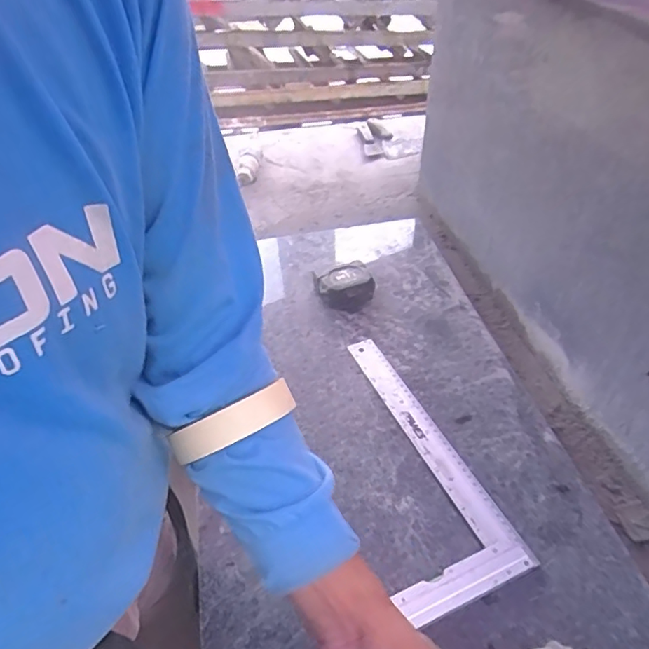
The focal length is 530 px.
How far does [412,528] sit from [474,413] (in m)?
0.179

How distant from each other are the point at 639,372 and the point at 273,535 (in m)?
0.447

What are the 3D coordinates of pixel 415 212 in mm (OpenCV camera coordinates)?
(184, -226, 1068)

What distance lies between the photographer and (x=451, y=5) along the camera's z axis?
2.821ft

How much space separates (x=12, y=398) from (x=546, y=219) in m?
0.656

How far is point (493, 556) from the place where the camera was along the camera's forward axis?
20.76 inches

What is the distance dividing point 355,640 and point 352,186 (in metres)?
0.976

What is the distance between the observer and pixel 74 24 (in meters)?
0.212

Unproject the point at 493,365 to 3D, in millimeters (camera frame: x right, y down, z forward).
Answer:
(231, 56, 720)

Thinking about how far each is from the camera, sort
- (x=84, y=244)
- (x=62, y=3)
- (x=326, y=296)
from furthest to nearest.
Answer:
(x=326, y=296), (x=84, y=244), (x=62, y=3)

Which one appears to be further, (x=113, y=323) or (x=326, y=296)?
(x=326, y=296)

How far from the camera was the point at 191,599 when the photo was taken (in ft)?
1.712

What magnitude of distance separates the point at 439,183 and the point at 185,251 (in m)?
0.787

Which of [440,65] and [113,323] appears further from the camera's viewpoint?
[440,65]

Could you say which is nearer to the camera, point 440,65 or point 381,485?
point 381,485

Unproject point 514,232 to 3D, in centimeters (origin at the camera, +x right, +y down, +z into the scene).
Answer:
(28.1, -13.7, 78.2)

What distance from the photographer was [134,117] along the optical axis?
0.804ft

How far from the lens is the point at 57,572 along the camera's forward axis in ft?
0.885

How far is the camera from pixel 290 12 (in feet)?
7.072

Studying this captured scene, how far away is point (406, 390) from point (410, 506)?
0.523 ft

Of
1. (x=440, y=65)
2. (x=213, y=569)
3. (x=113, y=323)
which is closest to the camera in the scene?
(x=113, y=323)

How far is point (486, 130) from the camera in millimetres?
807

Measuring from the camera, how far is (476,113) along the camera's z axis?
2.711 feet
